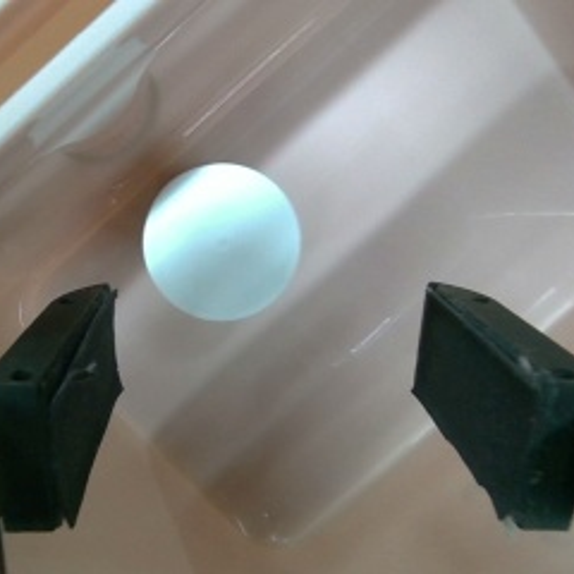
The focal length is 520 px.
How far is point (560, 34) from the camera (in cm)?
18.2
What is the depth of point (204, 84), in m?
0.177
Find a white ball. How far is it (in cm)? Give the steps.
Pixel: (221, 240)
Edge pixels: (142, 241), (300, 241)
Span in pixels = 300 − 142 = 158 px
Physical span ≈ 4.0 cm
Distance from the camera = focal length × physical span / span in pixels = 520 × 4.0 / 158 = 13.2 cm
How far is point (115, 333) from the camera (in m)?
0.189
